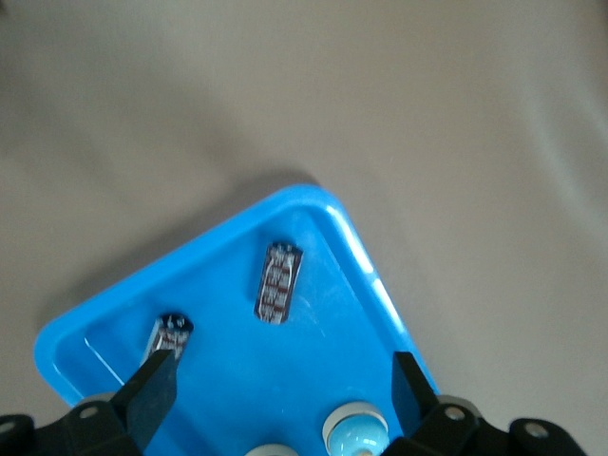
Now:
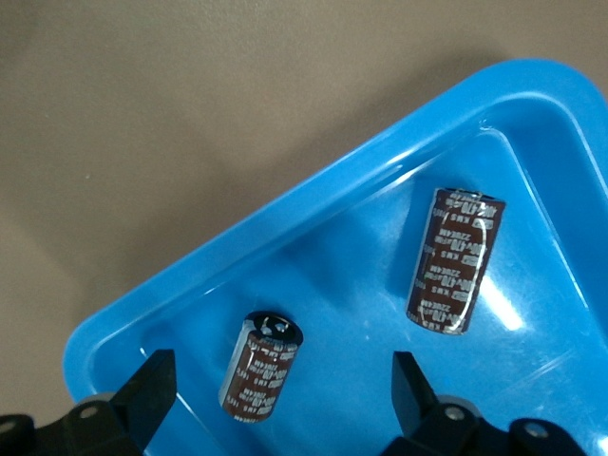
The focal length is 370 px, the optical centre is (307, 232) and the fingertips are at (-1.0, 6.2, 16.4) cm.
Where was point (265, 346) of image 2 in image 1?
[169, 333]
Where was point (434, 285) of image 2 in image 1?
[265, 296]
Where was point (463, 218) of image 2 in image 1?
[277, 262]
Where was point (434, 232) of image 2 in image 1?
[265, 268]
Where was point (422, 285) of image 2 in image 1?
[260, 296]
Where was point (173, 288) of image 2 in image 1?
[107, 302]
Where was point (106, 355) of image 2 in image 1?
[64, 344]
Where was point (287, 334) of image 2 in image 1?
[183, 325]
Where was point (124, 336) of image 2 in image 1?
[75, 332]
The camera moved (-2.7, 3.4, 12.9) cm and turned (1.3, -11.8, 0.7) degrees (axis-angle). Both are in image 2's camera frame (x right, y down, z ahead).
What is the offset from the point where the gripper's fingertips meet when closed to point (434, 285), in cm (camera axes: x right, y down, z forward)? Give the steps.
Match in image 1: (265, 296)
Lens distortion: small
With the camera's turn undone = (265, 296) rotated by (-1.3, 11.8, -0.7) degrees = (342, 305)
Parallax in x = 342 - 434 = -92 px
Pixels from centre = 342 - 307 = 35 px
Depth = (focal length * move right - pixels from centre * move ahead) / parallax = (370 * (-2.7) - 35 * 12.9) / (-92) = (-999 - 451.5) / (-92) = -1450.5 / (-92) = 15.8 cm
Right of the camera = (x - centre x) * depth / focal length = (434 - 307) * 15.8 / 370 = 5.4 cm
Down from the camera = (y - centre y) * depth / focal length = (285 - 232) * 15.8 / 370 = 2.3 cm
From the fingertips = (right, down, depth) - fingertips = (5.4, 2.3, 15.8) - (-1.0, 6.2, 16.4) = (6.4, -3.9, -0.6) cm
Between the fingers? no
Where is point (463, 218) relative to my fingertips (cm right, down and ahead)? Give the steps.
Match in image 1: (277, 262)
Lens distortion: small
With the camera's turn undone = (277, 262) rotated by (-1.3, 11.8, -0.7) degrees = (354, 271)
Parallax in x = 354 - 463 = -109 px
Pixels from centre = 354 - 307 = 47 px
Depth = (focal length * move right - pixels from centre * move ahead) / parallax = (370 * (-2.7) - 47 * 12.9) / (-109) = (-999 - 606.3) / (-109) = -1605.3 / (-109) = 14.7 cm
Right of the camera = (x - centre x) * depth / focal length = (463 - 307) * 14.7 / 370 = 6.2 cm
Down from the camera = (y - centre y) * depth / focal length = (218 - 232) * 14.7 / 370 = -0.6 cm
From the fingertips = (right, down, depth) - fingertips = (6.2, -0.6, 14.7) - (-1.0, 6.2, 16.4) = (7.2, -6.8, -1.7) cm
Between the fingers? no
